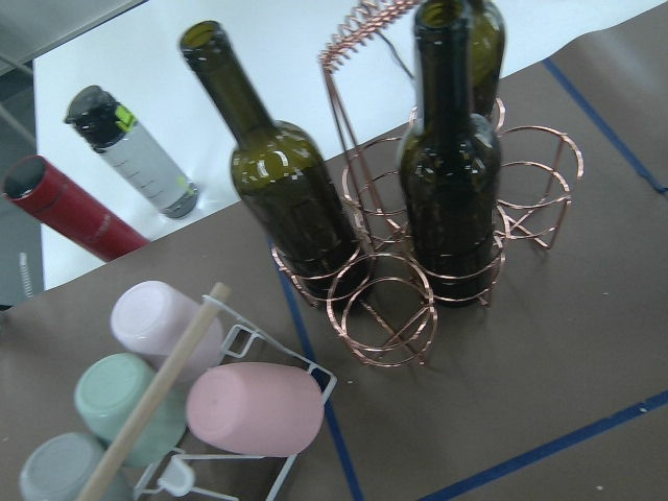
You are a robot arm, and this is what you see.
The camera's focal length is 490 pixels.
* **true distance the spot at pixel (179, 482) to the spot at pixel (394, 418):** 21.3 cm
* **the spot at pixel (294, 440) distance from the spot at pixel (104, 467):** 14.1 cm
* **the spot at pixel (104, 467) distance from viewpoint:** 33.5 cm
